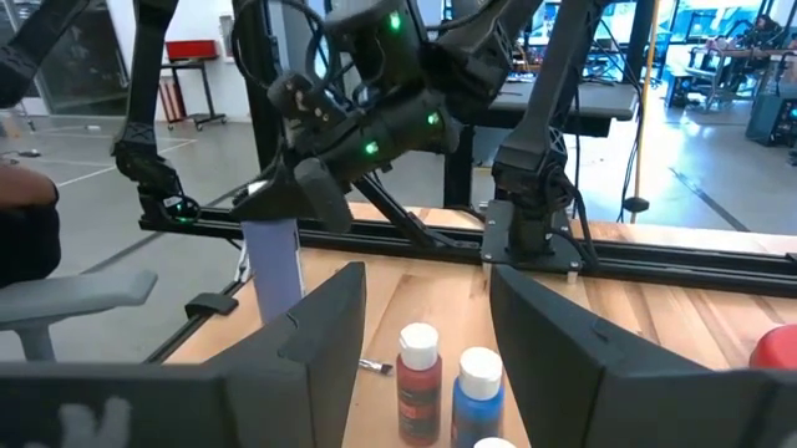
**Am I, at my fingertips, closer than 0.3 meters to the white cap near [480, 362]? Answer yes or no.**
Yes.

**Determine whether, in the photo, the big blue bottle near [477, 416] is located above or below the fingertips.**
Below.

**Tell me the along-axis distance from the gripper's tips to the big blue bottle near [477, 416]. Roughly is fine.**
10 centimeters.

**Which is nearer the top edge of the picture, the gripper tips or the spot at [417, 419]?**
The gripper tips.

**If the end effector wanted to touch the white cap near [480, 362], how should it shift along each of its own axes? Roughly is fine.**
4 centimeters to the right, then 12 centimeters down, then 12 centimeters forward.

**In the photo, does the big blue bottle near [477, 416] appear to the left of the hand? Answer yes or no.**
No.

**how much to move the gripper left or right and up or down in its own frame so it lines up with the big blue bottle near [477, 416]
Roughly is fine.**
4 centimeters to the right, then 15 centimeters down.

